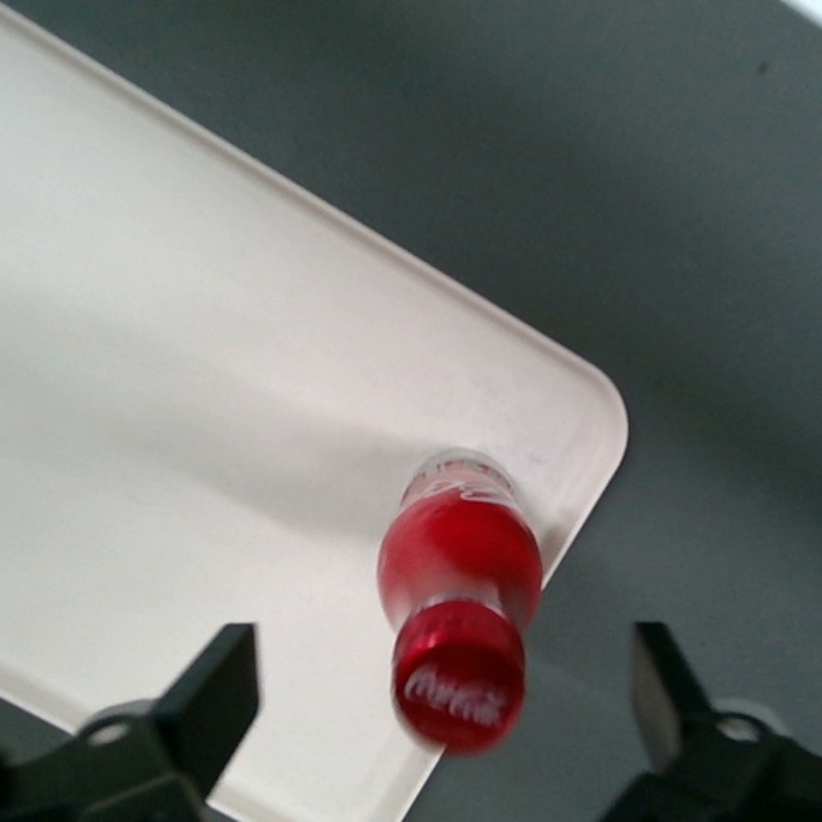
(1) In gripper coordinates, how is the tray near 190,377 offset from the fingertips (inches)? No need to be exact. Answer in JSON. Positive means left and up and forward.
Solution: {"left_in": 5, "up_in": 2, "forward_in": 6}
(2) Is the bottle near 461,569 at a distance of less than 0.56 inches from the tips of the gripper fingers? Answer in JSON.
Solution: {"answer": false}
